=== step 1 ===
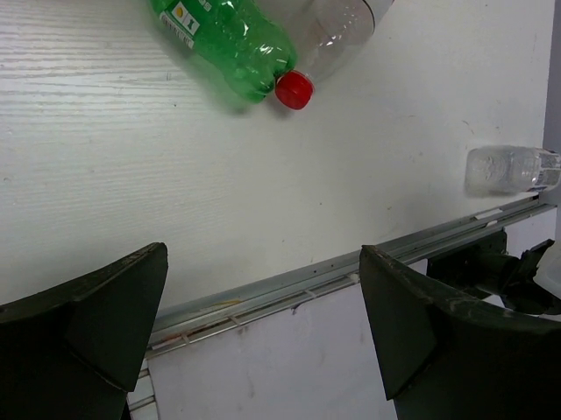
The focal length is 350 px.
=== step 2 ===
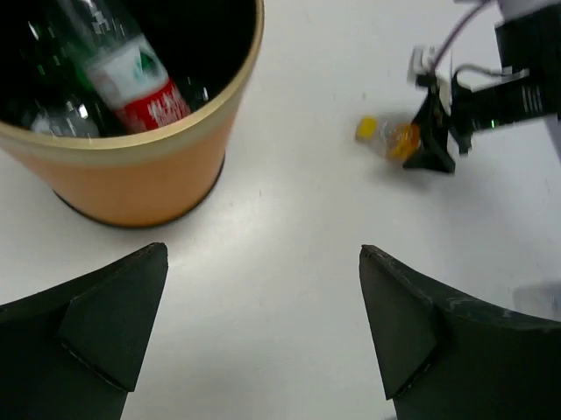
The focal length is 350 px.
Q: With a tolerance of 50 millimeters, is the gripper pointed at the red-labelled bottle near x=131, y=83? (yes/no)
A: No
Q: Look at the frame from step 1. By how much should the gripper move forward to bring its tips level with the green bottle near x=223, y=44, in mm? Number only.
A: 176
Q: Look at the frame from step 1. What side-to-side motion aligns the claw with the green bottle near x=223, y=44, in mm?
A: 33 left
